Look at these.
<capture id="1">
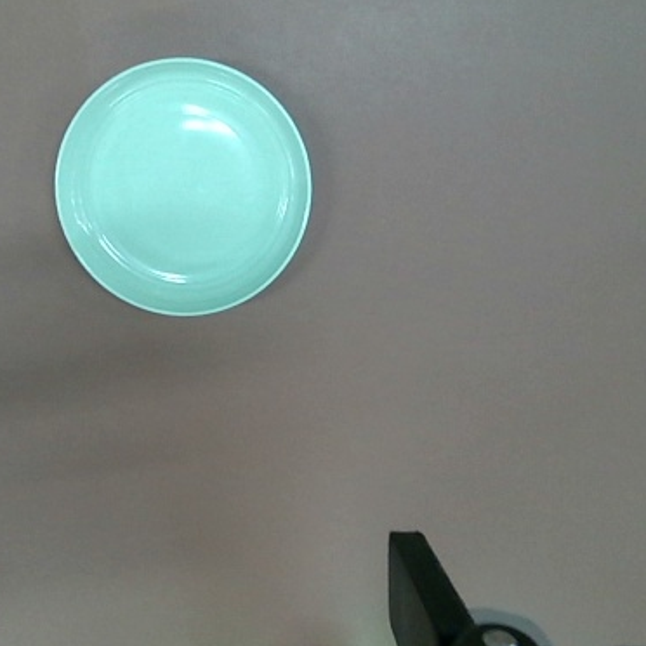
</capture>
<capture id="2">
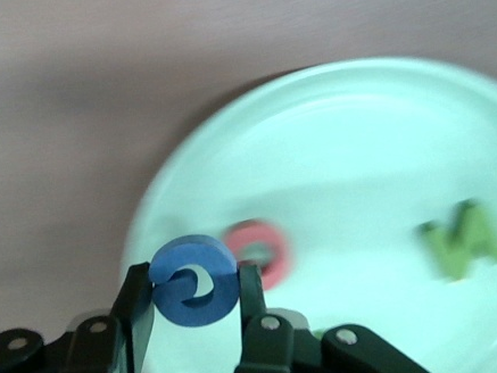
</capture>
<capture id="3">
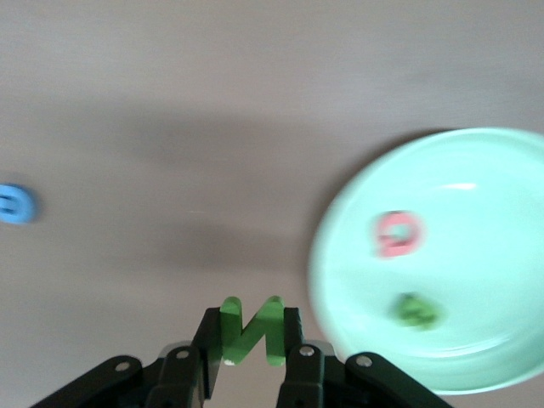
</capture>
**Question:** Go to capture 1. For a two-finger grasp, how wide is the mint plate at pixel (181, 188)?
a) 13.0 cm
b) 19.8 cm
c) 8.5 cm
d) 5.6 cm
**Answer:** b

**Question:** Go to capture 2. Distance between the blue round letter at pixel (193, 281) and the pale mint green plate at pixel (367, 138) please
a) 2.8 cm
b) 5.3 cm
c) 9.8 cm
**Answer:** c

